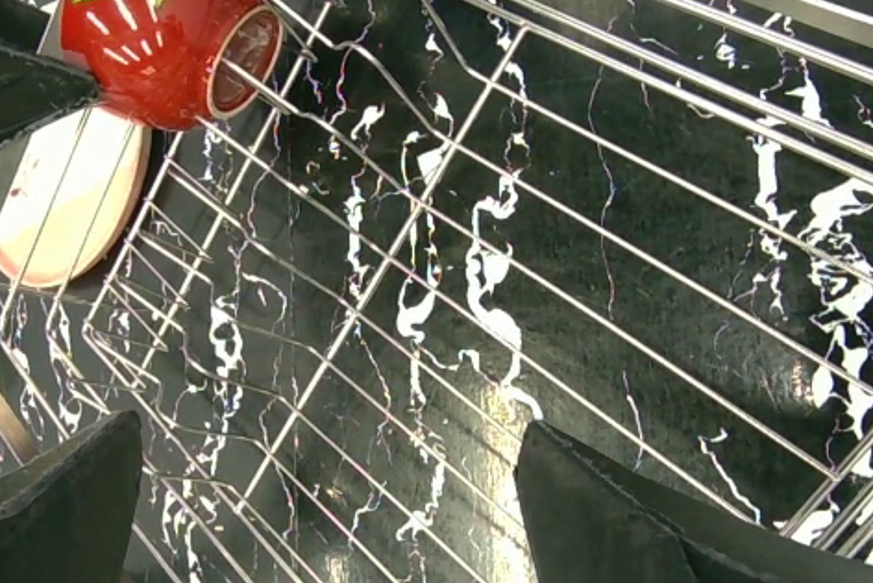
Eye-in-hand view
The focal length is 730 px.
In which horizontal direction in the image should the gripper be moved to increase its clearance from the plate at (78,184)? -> right
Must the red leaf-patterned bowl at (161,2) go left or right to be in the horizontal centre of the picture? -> right
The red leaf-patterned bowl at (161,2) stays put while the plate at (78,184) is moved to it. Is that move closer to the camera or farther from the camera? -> closer
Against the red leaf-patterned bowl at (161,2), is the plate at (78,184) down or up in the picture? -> down
